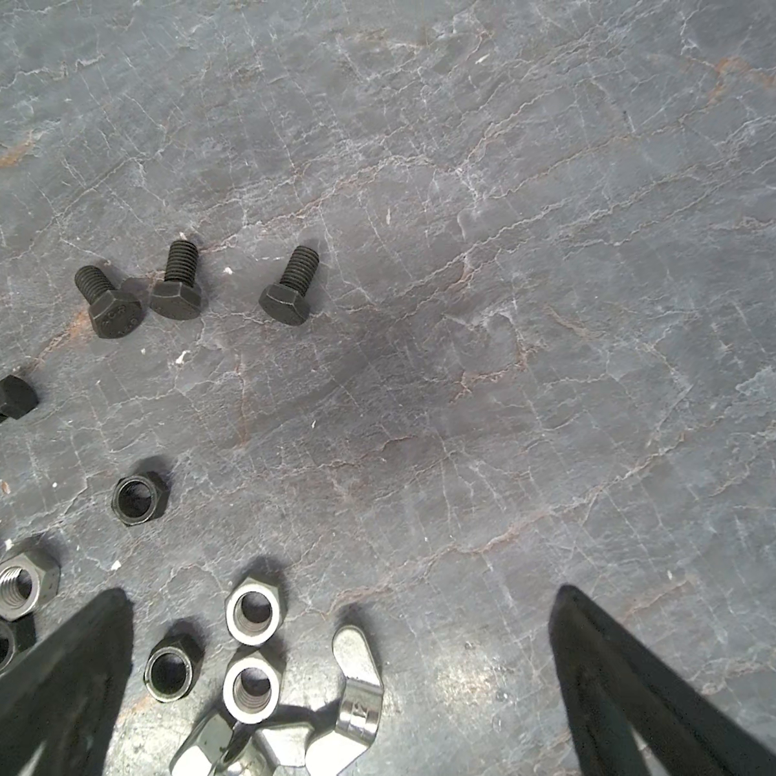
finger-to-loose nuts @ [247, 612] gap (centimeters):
11.8
